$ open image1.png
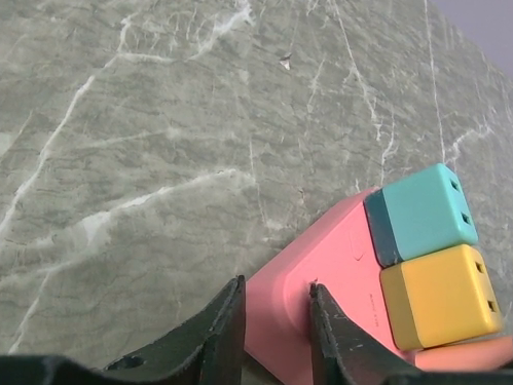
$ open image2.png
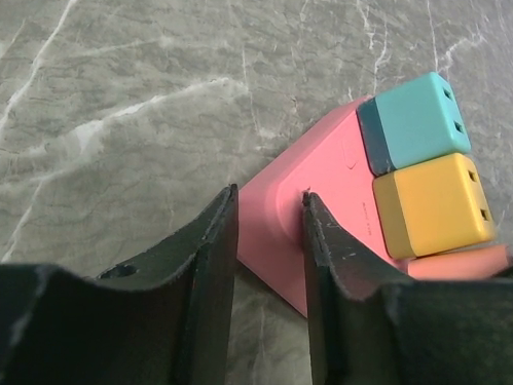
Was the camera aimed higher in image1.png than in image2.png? Yes.
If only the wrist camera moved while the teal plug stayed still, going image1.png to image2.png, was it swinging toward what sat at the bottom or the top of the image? The bottom.
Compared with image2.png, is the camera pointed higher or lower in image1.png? Higher.
